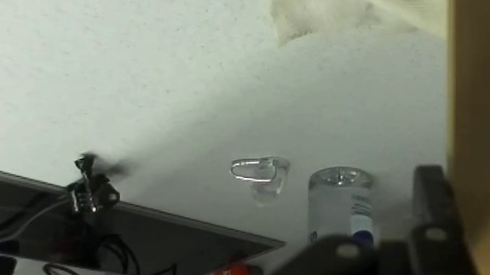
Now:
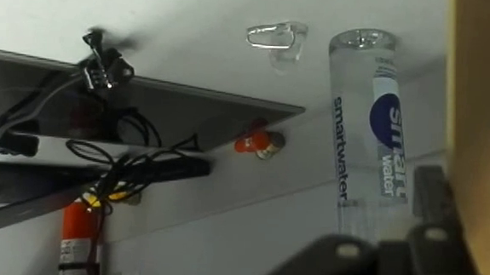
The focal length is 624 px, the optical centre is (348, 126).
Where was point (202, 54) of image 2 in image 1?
[187, 184]
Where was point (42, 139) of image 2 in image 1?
[20, 261]
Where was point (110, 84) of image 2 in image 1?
[95, 208]
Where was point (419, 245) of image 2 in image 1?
on the gripper
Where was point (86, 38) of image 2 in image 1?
[78, 163]
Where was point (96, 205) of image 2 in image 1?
out of view
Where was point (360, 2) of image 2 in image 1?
[339, 142]
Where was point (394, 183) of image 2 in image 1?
out of view
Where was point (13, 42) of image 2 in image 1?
[7, 163]
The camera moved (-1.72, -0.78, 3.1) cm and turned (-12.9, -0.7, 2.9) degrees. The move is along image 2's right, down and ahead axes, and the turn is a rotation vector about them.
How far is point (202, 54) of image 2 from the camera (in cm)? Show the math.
In image 1: (187, 184)
Lens distortion: small
Corrected for the turn = (187, 184) rotated by (12.9, 0.7, -2.9) degrees = (194, 51)
Shift in x = 194 - 202 = -8 px, too small to triangulate
Depth ≈ 73.2 cm
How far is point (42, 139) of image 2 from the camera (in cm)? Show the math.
In image 1: (20, 261)
Lens distortion: small
Corrected for the turn = (20, 261) rotated by (12.9, 0.7, -2.9) degrees = (41, 134)
Shift in y = 134 - 139 = -5 px, too small to triangulate
Depth ≈ 103.7 cm
